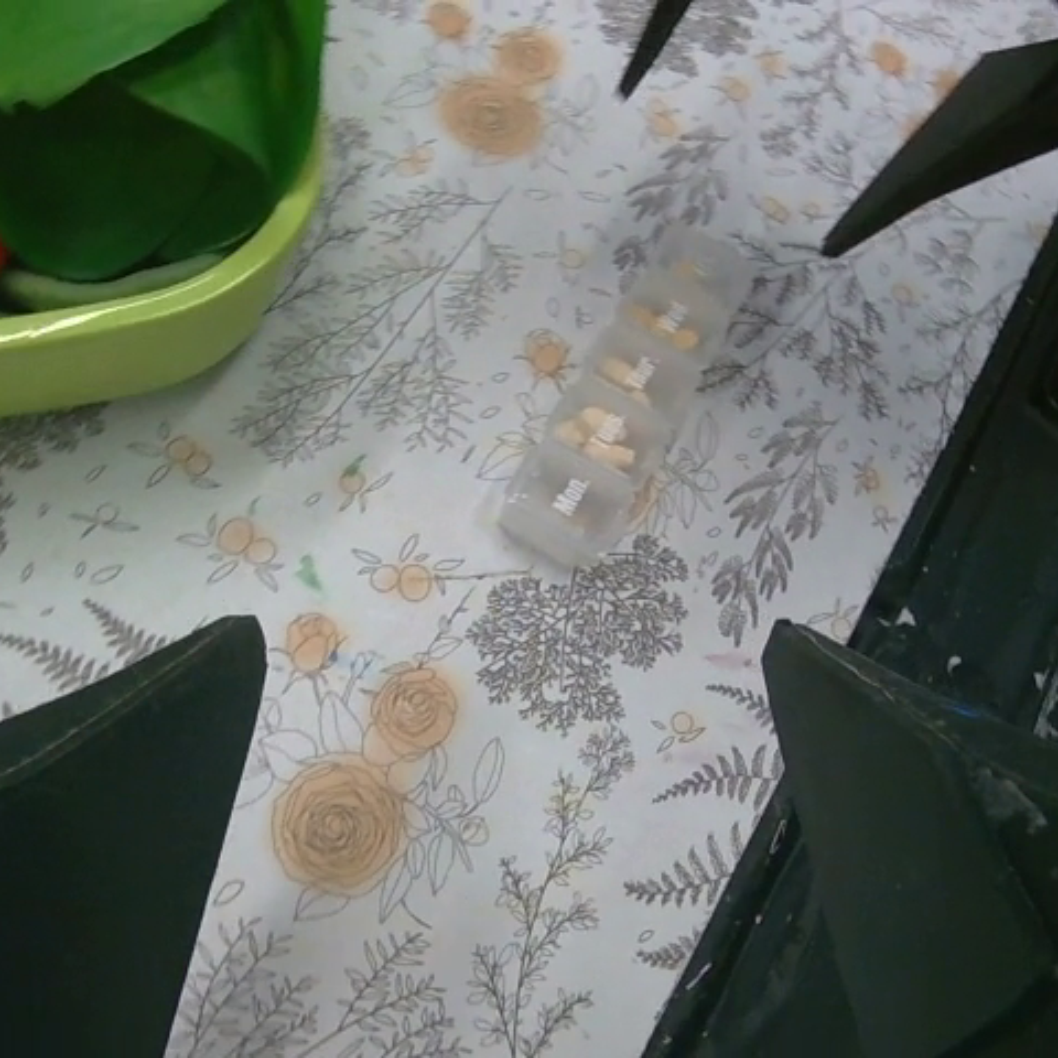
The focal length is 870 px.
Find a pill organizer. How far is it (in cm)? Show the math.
Location: (616, 419)
Edge pixels: (583, 372), (682, 423)
Span in the image = √((682 - 583)² + (423 - 372)²) = 111 px
True span ≈ 4.3 cm
Depth = focal length × true span / span in the image = 870 × 4.3 / 111 = 33.7 cm
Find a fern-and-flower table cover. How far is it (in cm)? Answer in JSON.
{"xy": [512, 770], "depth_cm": 27.7}
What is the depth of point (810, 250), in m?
0.375
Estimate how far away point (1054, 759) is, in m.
0.087
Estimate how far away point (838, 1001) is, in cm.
27.3
